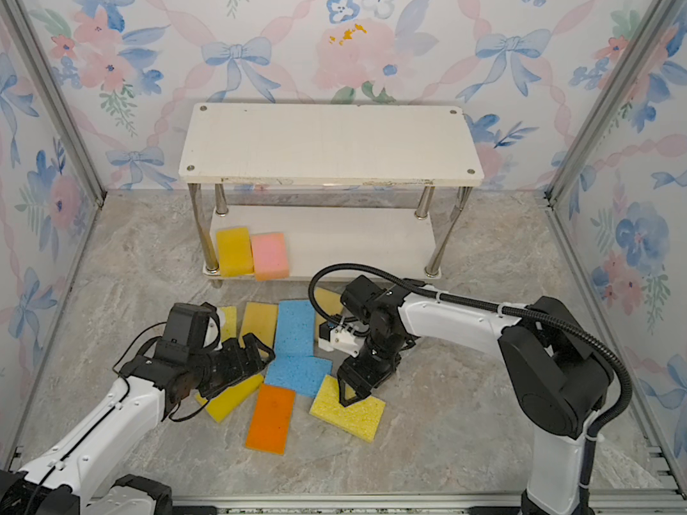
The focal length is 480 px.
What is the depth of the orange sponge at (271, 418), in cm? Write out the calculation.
True size: about 11.4 cm
Edge pixels: (264, 450), (278, 386)
Apparent size = sqrt((278 - 264)^2 + (450 - 386)^2) = 66 px
Distance from the camera = focal length * true size / apparent size = 480 * 11.4 / 66 = 82.9 cm
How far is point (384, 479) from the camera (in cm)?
81.0
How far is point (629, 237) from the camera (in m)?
0.999
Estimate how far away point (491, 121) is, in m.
1.106
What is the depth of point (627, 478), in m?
0.811
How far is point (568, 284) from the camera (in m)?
1.059
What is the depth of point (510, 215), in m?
1.194
